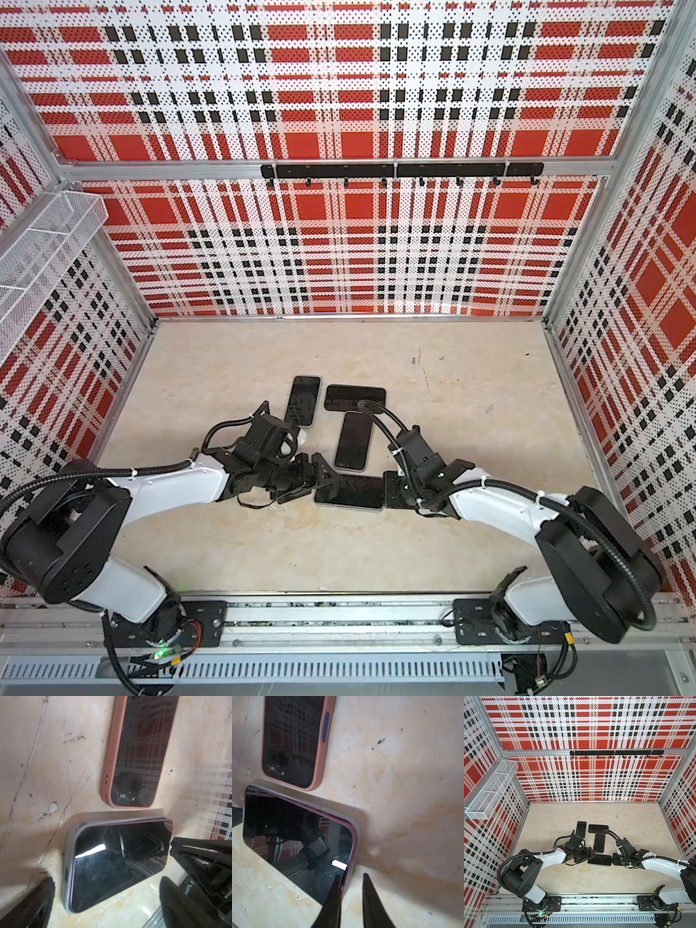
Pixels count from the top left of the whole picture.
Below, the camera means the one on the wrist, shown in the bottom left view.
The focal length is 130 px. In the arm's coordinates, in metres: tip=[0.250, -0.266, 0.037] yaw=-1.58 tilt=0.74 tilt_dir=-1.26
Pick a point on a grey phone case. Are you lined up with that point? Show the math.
Grey phone case: at (69, 848)
Where the gripper would land, going straight down: (92, 873)
Offset right in the picture ≈ -0.015 m
Offset up in the picture ≈ 0.024 m
Picture right, in the arm's axes = (cos(yaw), sin(yaw)) = (cos(-1.58), sin(-1.58)) = (-0.009, -1.000)
Picture up, in the arm's axes = (-sin(yaw), cos(yaw)) = (1.000, -0.009)
Move = offset right × picture right + offset up × picture up = -0.015 × (-0.009, -1.000) + 0.024 × (1.000, -0.009) = (0.024, 0.015) m
Goal = tip + move = (0.250, -0.266) + (0.024, 0.015) = (0.274, -0.251) m
Length of the move = √(0.024² + 0.015²) = 0.028 m
Lined up (within 0.02 m)? 0.028 ≥ 0.02, so no
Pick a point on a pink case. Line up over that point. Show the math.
Pink case: at (137, 752)
Where the gripper would land, going straight down: (92, 873)
Offset right in the picture ≈ 0.048 m
Offset up in the picture ≈ 0.090 m
Picture right, in the arm's axes = (cos(yaw), sin(yaw)) = (cos(-1.58), sin(-1.58)) = (-0.009, -1.000)
Picture up, in the arm's axes = (-sin(yaw), cos(yaw)) = (1.000, -0.009)
Move = offset right × picture right + offset up × picture up = 0.048 × (-0.009, -1.000) + 0.090 × (1.000, -0.009) = (0.090, -0.049) m
Goal = tip + move = (0.250, -0.266) + (0.090, -0.049) = (0.340, -0.315) m
Length of the move = √(0.090² + (-0.049)²) = 0.102 m
Lined up before moving (within 0.02 m)? 0.102 ≥ 0.02, so no
